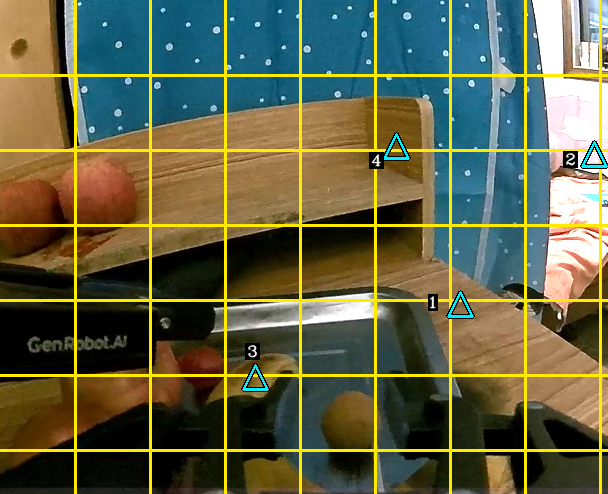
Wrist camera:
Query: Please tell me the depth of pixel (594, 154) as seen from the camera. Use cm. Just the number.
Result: 204.0
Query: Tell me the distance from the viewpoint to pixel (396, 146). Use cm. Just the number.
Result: 36.0
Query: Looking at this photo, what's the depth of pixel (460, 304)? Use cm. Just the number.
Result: 27.8
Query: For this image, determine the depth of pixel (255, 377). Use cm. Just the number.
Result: 19.6
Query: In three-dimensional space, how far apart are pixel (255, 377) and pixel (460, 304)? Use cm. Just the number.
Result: 16.0
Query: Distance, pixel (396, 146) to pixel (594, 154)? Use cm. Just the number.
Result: 241.9
